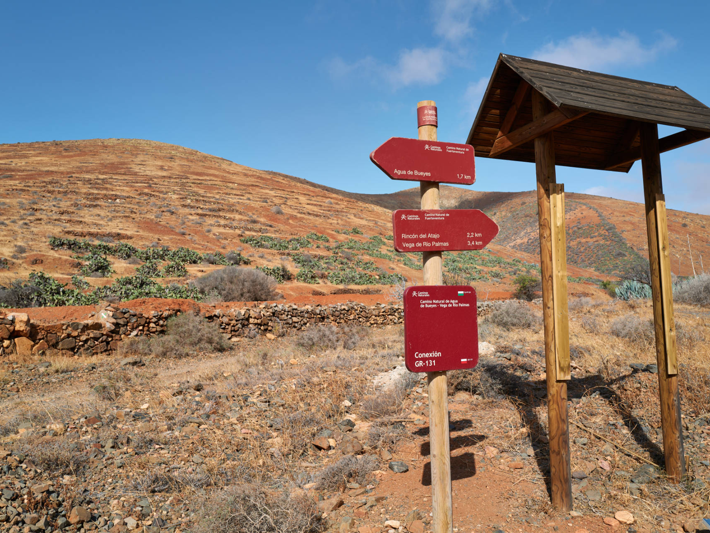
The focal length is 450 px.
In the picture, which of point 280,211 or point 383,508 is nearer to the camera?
point 383,508

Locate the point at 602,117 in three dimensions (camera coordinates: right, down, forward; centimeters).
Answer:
(273, -164, 486)

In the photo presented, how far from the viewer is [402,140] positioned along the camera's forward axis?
311 centimetres

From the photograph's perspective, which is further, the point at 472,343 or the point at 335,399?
the point at 335,399

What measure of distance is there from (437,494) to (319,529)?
3.74ft

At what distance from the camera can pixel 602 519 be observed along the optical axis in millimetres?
3578

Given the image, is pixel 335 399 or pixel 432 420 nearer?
pixel 432 420

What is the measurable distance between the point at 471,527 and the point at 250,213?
37.5m

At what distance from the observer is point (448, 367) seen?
3.06 metres

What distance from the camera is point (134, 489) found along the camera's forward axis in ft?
14.0

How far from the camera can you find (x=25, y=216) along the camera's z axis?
28395 millimetres

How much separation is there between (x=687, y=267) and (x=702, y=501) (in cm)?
4678

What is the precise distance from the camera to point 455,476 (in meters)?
4.36

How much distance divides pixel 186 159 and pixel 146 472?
59771mm

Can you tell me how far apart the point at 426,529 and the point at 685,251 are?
5063 centimetres

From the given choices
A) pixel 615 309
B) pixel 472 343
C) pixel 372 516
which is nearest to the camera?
pixel 472 343

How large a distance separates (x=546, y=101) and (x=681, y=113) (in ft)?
4.52

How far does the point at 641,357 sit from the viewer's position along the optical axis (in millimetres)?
7335

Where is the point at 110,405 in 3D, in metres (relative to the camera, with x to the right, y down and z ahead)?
(-3.62, 2.05, 6.67)

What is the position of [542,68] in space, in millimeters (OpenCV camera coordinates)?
(1771, -1874, 4174)

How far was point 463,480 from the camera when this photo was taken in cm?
425

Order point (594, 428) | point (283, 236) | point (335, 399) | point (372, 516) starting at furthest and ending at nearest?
point (283, 236)
point (335, 399)
point (594, 428)
point (372, 516)

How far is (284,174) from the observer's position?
74462mm
